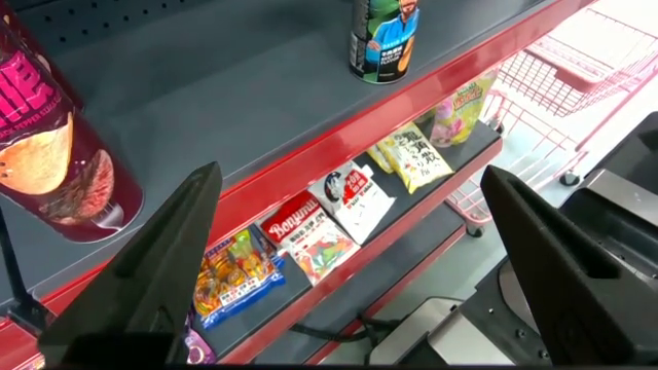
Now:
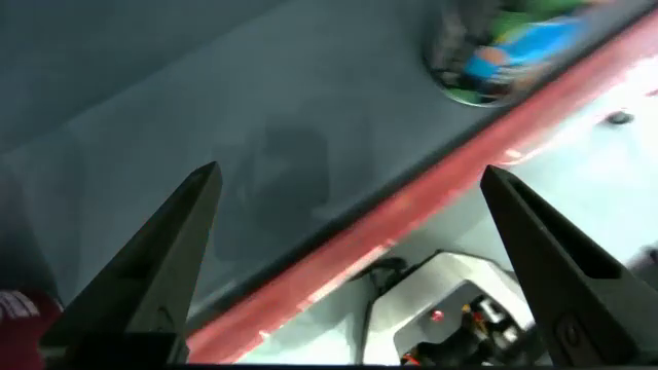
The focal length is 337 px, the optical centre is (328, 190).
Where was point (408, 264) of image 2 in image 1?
[398, 319]
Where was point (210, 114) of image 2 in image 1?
[227, 97]
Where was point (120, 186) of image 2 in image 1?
[174, 132]
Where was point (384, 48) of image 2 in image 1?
[327, 63]
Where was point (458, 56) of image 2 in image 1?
[360, 52]
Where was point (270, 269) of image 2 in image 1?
[264, 162]
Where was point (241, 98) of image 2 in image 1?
[245, 89]
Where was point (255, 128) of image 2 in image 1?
[254, 102]
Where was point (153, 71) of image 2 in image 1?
[194, 81]
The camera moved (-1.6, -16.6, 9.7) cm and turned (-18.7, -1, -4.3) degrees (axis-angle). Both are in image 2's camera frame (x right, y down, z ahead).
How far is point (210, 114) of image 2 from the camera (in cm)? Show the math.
In image 1: (227, 97)
Lens distortion: small
Without the rotation = (227, 97) rotated by (18.7, 1, 4.3) degrees = (230, -46)
Parallax in y = -46 − 114 = -160 px
Pixels from centre = -46 − 190 = -236 px
Depth = (focal length × move down − pixels from centre × move ahead) / parallax = (337 × (-16.6) − (-236) × 9.7) / (-160) = (-5594.2 − (-2289.2)) / (-160) = -3305 / (-160) = 20.7 cm
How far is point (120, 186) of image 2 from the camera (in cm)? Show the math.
In image 1: (174, 132)
Lens distortion: small
Without the rotation = (174, 132) rotated by (18.7, 1, 4.3) degrees = (172, -5)
Parallax in y = -5 − 186 = -191 px
Pixels from centre = -5 − 190 = -195 px
Depth = (focal length × move down − pixels from centre × move ahead) / parallax = (337 × (-16.6) − (-195) × 9.7) / (-191) = (-5594.2 − (-1891.5)) / (-191) = -3702.7 / (-191) = 19.4 cm
